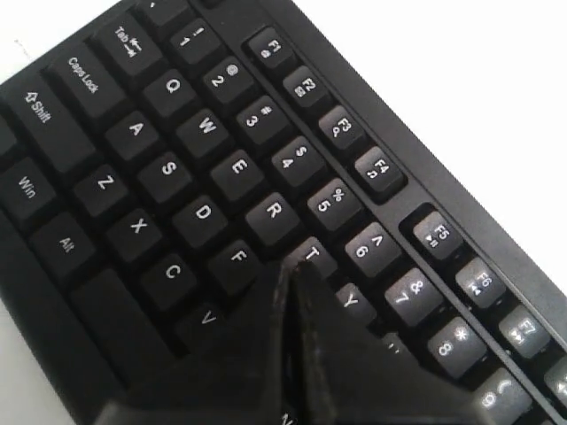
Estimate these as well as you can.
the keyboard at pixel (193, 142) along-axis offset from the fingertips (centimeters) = 4.6
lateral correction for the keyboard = left
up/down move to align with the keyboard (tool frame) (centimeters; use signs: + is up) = 3.8
